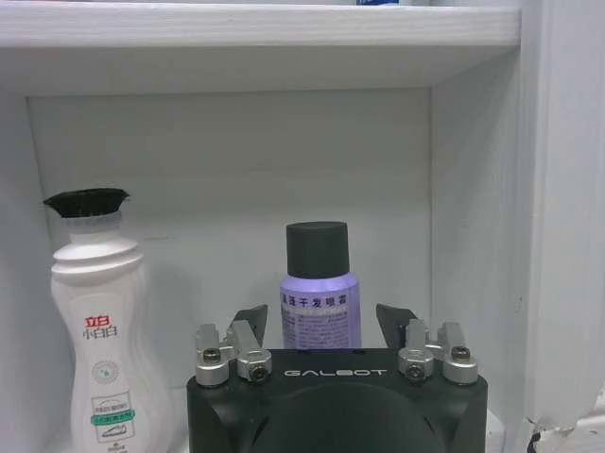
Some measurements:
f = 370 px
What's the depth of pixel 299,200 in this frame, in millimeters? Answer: 265
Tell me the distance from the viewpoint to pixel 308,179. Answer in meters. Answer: 0.264
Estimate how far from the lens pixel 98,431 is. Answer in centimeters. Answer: 17.9
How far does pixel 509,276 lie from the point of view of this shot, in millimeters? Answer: 198
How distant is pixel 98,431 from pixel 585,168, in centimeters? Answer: 26.4
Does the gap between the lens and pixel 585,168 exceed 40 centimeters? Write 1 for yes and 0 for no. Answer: 0
